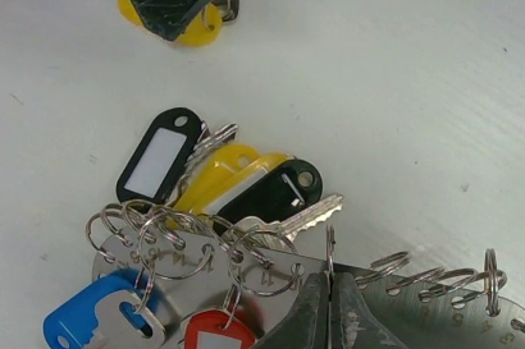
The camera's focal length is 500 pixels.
From the yellow tag at pixel (204,28), which vertical direction in the image leads to the black tag at pixel (149,178)? Say up or down.
Answer:
down
Quick one: in the image, is the stamped key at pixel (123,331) down or up from the yellow tag at pixel (204,28)?
Answer:
down
The yellow tag at pixel (204,28) stays put; if you carried the stamped key there, would you move it right or left across the image?
Answer:
right
Seen from the wrist camera, is moving the red tag at pixel (215,347) toward the stamped key a move to the right or to the left?
Answer:
left
What vertical direction in the picture is the red tag at pixel (215,347) from the black tag at pixel (149,178), up or down?
Answer:
down
Horizontally speaking, does the black tag at pixel (149,178) need to move left or right to be in the middle of the image?
Answer:
right
